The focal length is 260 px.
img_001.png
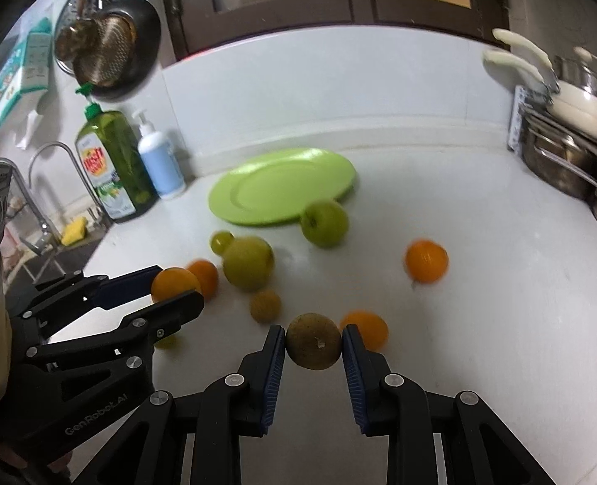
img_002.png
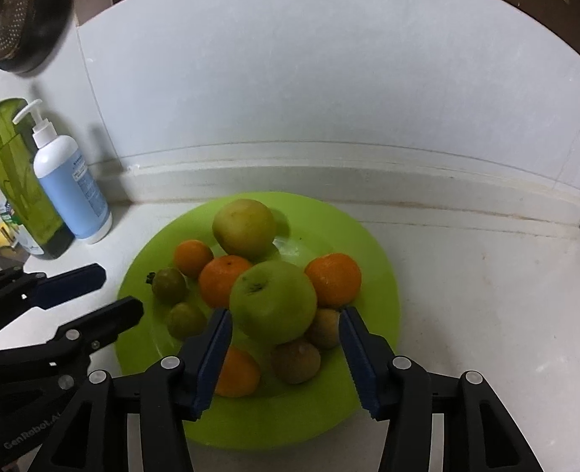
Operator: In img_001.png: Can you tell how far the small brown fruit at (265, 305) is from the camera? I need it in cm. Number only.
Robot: 19.9
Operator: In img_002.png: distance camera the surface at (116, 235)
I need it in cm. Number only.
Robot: 25.7
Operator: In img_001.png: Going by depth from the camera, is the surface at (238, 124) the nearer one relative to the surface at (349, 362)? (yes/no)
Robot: No.
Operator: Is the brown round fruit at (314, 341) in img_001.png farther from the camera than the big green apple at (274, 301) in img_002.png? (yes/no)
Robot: No.
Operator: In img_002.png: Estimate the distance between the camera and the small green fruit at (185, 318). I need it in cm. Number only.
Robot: 15.5
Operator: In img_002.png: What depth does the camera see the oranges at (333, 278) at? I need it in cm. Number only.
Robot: 16.0
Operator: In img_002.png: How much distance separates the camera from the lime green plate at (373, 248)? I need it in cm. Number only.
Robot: 19.8
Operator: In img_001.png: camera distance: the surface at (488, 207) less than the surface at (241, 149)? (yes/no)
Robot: Yes.
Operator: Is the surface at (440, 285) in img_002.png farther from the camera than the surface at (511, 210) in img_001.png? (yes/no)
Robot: No.
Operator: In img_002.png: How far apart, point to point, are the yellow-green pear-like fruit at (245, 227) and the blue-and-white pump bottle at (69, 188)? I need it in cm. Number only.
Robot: 19.9
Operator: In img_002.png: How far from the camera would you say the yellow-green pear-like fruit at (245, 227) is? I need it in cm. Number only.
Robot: 18.7
